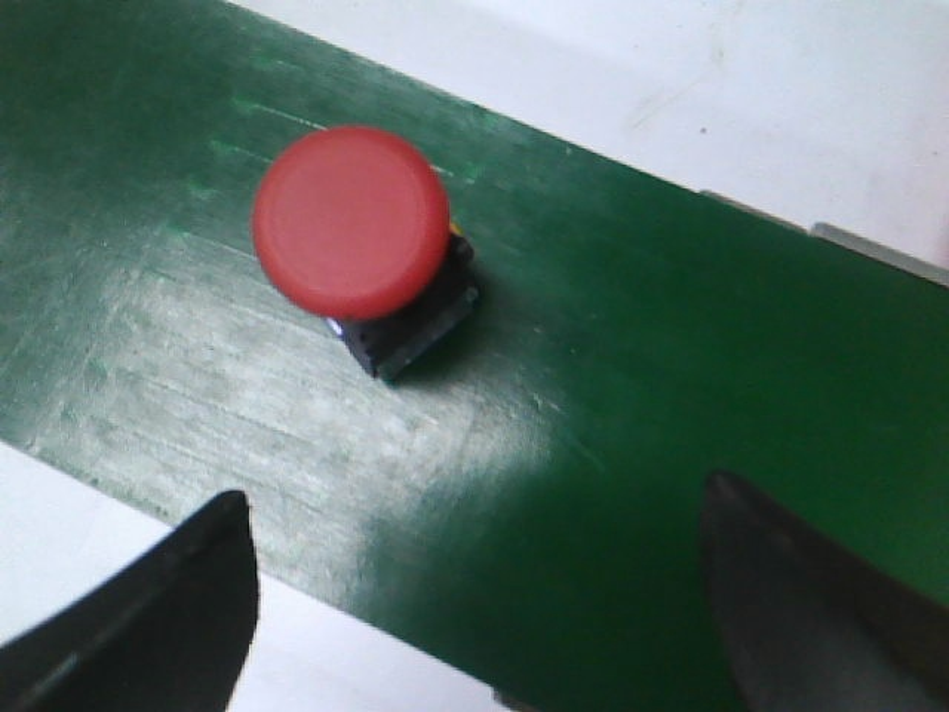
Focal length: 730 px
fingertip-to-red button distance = 6.5 cm
